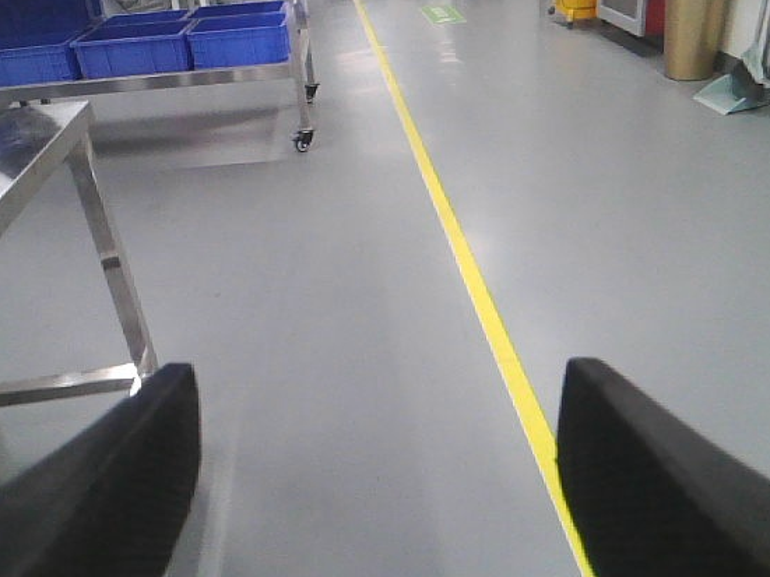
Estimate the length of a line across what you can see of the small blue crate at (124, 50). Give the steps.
Actual size ≈ 44.4 cm
Edges: (78, 53), (186, 46)
Apparent size = √((186 - 78)² + (53 - 46)²) = 108 px
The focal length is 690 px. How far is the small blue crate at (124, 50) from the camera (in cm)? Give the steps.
Depth = focal length · actual size / apparent size = 690 · 44.4 / 108 = 283.7 cm
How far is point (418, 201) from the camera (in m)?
2.473
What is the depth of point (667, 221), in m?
2.205
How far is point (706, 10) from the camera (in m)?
3.317
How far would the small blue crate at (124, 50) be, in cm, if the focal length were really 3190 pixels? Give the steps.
Depth = focal length · actual size / apparent size = 3190 · 44.4 / 108 = 1311.4 cm
